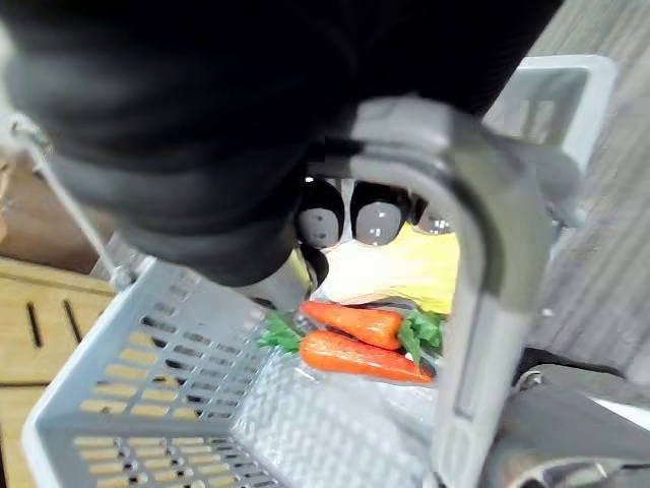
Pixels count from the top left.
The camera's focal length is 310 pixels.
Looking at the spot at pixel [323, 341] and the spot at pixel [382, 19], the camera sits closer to the spot at pixel [382, 19].
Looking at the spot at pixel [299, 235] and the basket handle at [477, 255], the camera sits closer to the basket handle at [477, 255].
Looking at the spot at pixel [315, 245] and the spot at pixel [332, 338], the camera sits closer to the spot at pixel [315, 245].
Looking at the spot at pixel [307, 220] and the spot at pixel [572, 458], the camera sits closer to the spot at pixel [307, 220].
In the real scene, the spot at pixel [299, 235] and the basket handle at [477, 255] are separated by 5.8 cm, point to point.
